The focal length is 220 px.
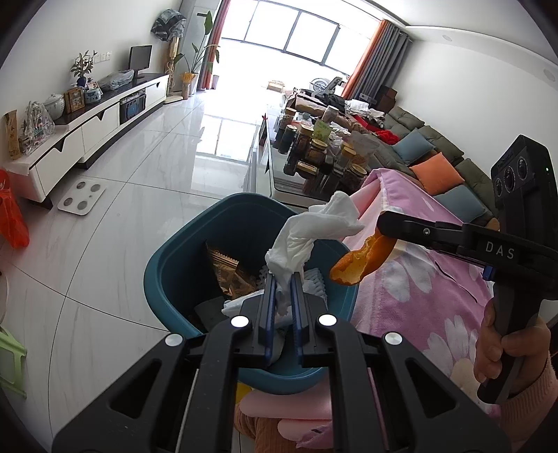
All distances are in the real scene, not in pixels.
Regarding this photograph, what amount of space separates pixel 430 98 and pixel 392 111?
2.046 ft

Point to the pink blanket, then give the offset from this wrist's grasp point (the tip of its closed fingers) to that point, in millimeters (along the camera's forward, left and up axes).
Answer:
[418, 285], offset (41, -132, -25)

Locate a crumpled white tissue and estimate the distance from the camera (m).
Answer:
(314,227), 0.128 m

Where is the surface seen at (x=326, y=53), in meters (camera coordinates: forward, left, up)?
(3.414, -0.931, 3.629)

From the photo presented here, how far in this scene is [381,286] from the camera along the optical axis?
6.59 inches

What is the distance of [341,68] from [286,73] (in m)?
1.239

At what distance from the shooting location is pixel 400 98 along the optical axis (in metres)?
2.503

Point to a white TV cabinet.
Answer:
(87, 125)

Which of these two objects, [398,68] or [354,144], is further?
[398,68]

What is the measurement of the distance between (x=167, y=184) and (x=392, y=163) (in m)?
1.697

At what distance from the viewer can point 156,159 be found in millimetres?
1267

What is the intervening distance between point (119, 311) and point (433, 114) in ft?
10.808

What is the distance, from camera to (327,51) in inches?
132.81

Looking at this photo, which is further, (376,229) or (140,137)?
(140,137)

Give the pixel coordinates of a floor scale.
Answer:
(81, 196)

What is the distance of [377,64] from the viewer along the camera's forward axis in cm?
242.6

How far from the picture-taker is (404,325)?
135mm

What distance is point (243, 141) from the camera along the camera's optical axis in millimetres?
1843

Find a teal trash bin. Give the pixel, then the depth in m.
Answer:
(174, 275), 0.184 m

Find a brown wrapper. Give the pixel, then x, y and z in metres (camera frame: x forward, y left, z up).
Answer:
(227, 275), at (0.197, 0.053, -0.049)

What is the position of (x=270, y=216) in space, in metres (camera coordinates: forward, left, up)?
(0.269, 0.015, 0.010)

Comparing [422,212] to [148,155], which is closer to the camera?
[422,212]

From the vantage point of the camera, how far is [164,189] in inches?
43.55
